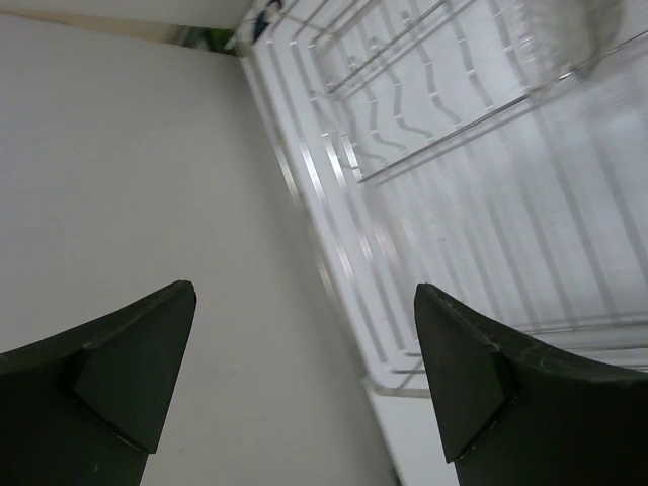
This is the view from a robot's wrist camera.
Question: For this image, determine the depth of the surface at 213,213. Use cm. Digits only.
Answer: 52.7

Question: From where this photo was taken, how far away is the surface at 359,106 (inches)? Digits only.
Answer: 17.9

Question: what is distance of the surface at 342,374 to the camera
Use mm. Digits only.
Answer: 592

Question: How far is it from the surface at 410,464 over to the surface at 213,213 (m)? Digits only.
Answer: 0.425

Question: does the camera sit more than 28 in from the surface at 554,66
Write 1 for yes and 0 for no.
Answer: 0

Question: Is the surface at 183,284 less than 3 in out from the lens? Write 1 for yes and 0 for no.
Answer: 0

